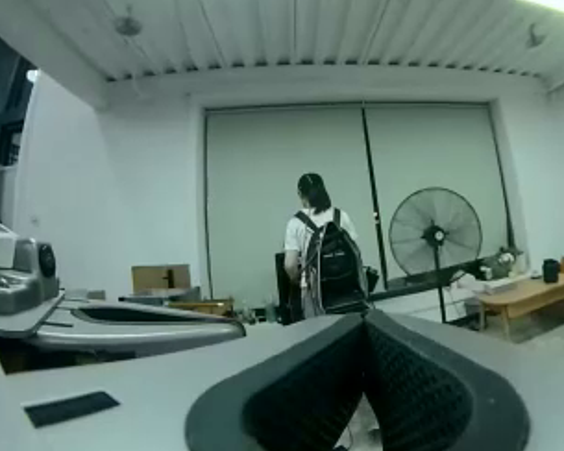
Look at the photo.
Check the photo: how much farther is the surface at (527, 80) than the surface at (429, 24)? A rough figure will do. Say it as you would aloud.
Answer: fifty-six centimetres
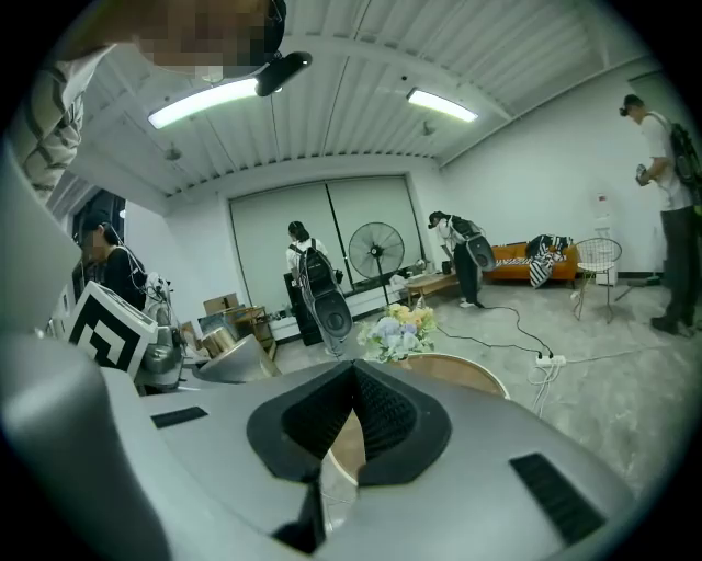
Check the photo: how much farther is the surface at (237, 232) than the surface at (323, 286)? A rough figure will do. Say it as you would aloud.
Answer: seventy-four centimetres
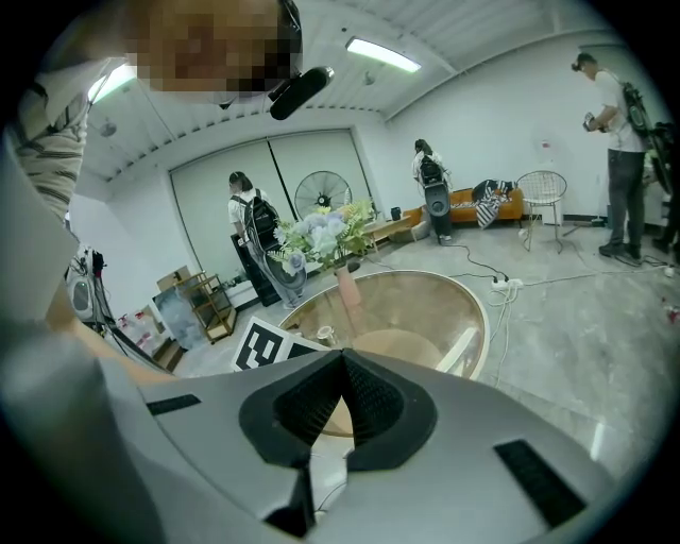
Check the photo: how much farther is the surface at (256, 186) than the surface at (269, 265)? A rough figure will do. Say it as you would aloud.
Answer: seventy-nine centimetres
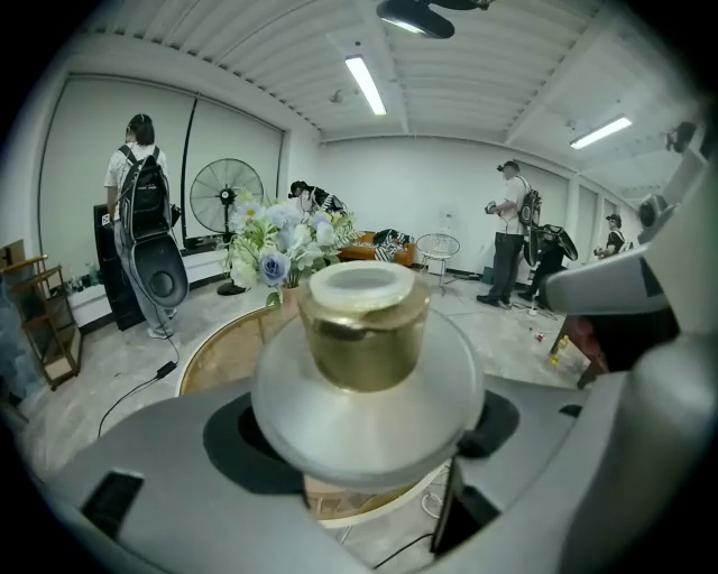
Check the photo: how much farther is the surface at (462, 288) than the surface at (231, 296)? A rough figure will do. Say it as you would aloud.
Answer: seventy-nine centimetres
